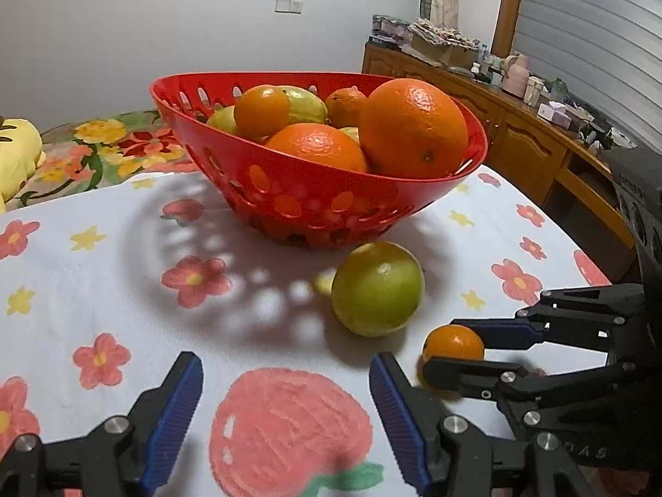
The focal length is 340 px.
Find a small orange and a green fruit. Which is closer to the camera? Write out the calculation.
Small orange: pixel (323, 144), depth ≈ 20.0 cm
Green fruit: pixel (377, 289), depth ≈ 16.2 cm
Comparison: 16.2 < 20.0
Closer to the camera: green fruit
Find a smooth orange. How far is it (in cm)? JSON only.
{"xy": [410, 129], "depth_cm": 18.2}
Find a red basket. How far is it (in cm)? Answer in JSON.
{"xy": [295, 200], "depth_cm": 17.3}
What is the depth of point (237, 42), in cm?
166.2
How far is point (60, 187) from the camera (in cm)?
73.5
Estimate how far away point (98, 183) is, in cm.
78.8
